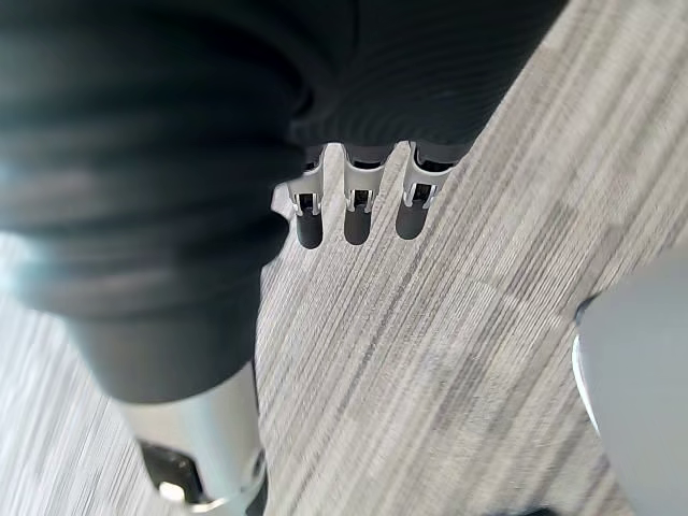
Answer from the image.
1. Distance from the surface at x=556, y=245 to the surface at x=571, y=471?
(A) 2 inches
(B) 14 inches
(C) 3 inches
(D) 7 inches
(B) 14 inches
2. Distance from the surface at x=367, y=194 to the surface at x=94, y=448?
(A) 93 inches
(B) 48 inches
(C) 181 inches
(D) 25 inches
(B) 48 inches
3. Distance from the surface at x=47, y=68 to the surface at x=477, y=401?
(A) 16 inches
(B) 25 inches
(B) 25 inches
